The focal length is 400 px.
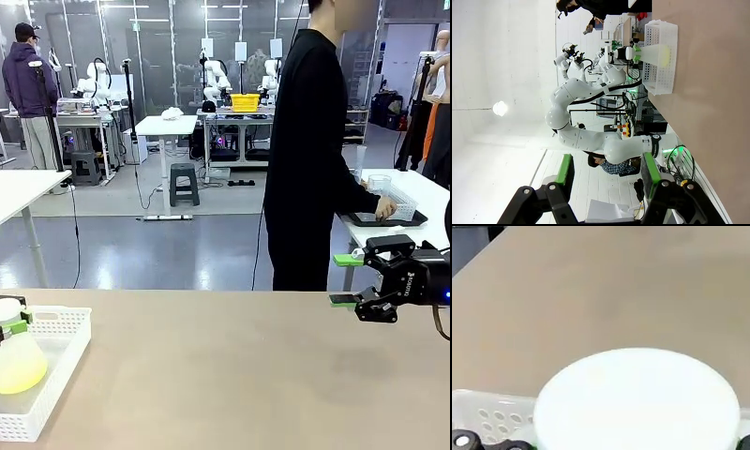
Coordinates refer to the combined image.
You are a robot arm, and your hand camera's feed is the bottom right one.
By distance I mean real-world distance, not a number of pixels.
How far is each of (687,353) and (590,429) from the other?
317 millimetres

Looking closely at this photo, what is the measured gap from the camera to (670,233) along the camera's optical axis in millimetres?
693

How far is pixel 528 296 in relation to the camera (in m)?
0.522

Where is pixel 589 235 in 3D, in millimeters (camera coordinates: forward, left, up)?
(711, 23, 186)

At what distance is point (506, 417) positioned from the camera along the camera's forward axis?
0.254 meters

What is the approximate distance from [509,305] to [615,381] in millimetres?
423

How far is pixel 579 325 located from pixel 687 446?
0.374 meters

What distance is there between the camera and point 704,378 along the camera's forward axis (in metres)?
0.103

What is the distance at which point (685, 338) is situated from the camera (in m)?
0.421

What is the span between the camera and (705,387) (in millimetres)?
100

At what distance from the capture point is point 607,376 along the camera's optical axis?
0.353 ft

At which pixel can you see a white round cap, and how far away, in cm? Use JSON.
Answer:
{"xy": [635, 429], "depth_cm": 9.1}

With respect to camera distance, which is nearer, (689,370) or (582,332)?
(689,370)

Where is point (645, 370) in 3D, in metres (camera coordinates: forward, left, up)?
(0.108, -0.012, -0.009)

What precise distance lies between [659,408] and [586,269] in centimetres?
50.0

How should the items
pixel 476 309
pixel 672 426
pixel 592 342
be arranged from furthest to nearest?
pixel 476 309, pixel 592 342, pixel 672 426

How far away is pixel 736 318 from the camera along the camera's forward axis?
1.456 ft

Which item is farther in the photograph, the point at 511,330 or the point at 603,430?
the point at 511,330
